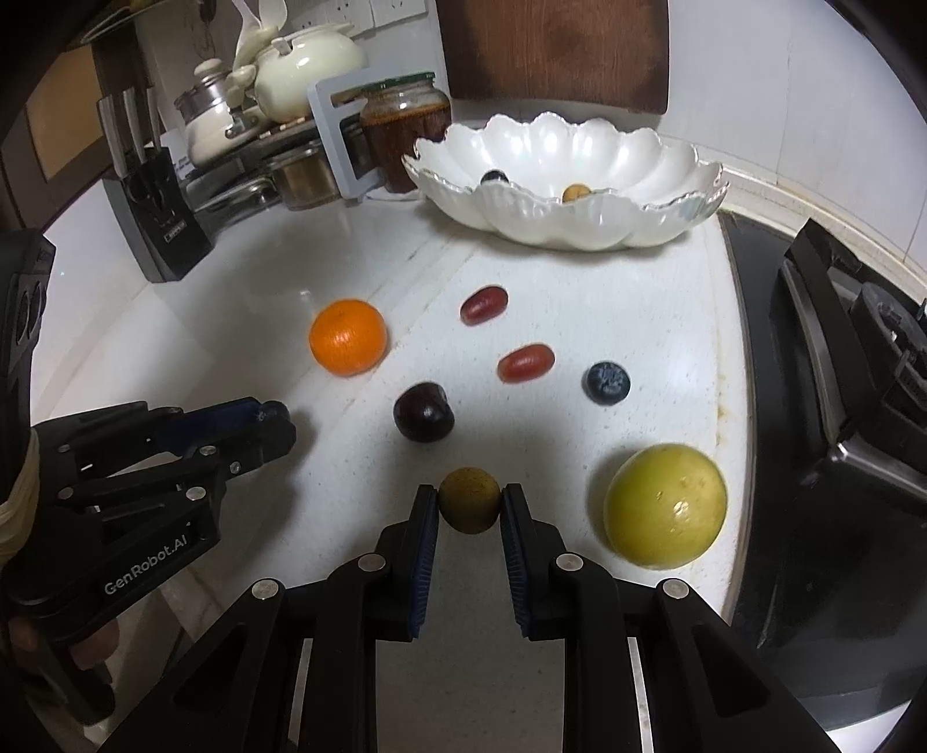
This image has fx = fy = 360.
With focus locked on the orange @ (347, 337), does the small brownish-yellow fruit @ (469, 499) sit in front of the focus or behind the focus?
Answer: In front of the focus
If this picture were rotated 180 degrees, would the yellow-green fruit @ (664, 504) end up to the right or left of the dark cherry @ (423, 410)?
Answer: Left
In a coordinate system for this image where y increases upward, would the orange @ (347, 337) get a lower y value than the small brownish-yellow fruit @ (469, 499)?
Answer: No
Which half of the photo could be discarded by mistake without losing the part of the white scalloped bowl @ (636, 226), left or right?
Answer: Left
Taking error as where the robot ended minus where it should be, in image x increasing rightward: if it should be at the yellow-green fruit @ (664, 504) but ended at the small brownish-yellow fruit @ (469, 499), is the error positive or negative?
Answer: Negative
